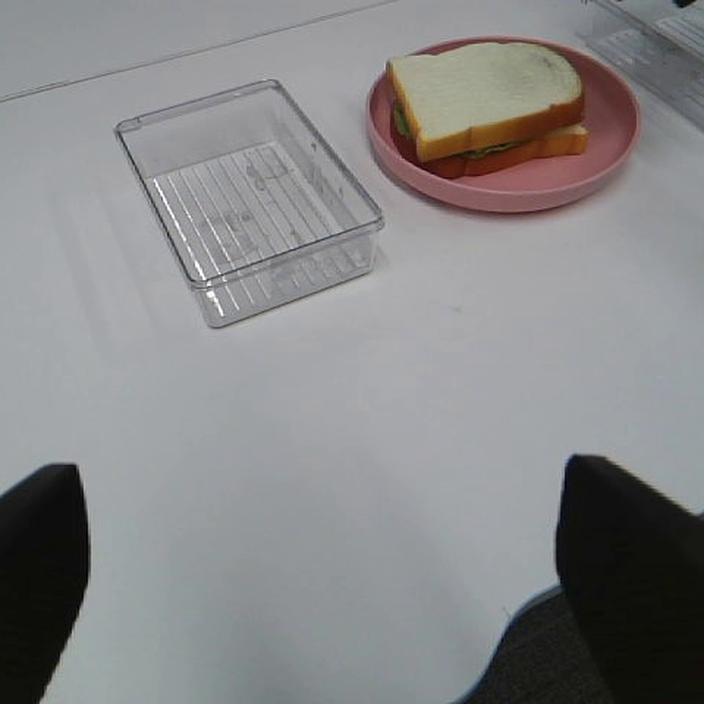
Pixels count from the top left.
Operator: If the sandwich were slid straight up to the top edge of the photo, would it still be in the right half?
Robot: yes
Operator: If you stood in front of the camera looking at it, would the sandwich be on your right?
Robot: no
